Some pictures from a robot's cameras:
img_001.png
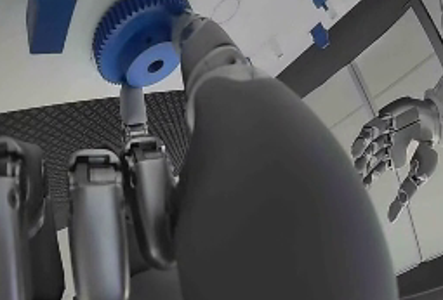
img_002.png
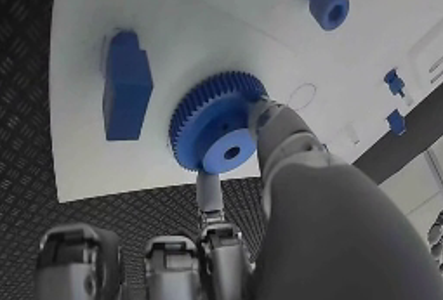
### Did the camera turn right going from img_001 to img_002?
no

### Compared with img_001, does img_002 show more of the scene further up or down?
up

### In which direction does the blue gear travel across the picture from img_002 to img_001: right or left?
left

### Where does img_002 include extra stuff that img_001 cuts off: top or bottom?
top

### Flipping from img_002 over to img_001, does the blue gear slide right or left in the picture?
left

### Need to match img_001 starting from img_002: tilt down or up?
down

